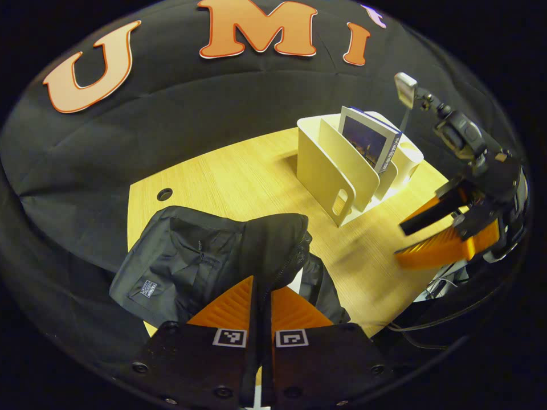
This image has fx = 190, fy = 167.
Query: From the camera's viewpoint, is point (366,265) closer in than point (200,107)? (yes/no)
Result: Yes
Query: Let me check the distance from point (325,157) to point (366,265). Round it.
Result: It's about 30 cm.
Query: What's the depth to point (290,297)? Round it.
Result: Somewhere near 11 cm.
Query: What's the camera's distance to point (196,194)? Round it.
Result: Looks like 50 cm.
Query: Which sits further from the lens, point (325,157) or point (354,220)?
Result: Point (354,220) is more distant.
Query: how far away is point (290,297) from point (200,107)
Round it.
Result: About 56 cm apart.
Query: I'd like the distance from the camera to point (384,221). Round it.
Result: It's 44 cm away.
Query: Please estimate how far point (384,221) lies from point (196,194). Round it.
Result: ~55 cm
